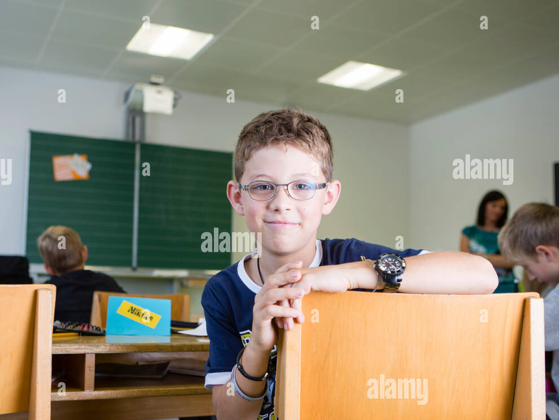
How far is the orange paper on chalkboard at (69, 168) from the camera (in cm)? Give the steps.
Edges: (52, 167), (91, 167)
Real size ≈ 35.0 cm
Size in the image = 91 − 52 = 39 px
Focal length ≈ 560 px
Depth = focal length × real size ÷ size in the image = 560 × 35.0 ÷ 39 = 502.6 cm
